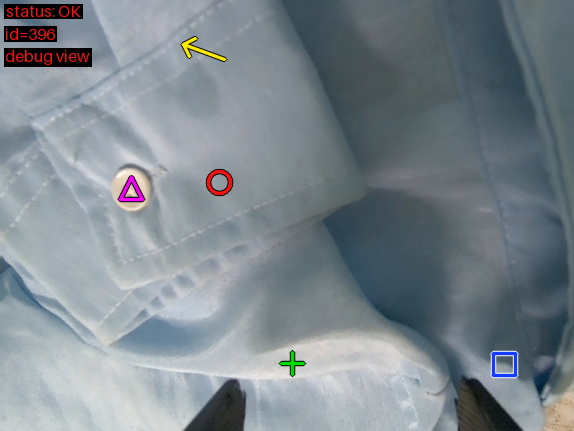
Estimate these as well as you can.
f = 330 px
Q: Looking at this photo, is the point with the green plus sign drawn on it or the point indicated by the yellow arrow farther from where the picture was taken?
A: the point with the green plus sign drawn on it
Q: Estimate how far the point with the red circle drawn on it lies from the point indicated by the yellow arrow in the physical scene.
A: 32 mm
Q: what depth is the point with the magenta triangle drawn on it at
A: 103 mm
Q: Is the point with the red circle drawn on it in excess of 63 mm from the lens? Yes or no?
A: yes
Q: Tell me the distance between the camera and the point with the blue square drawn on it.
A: 93 mm
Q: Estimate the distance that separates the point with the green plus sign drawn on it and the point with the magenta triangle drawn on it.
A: 70 mm
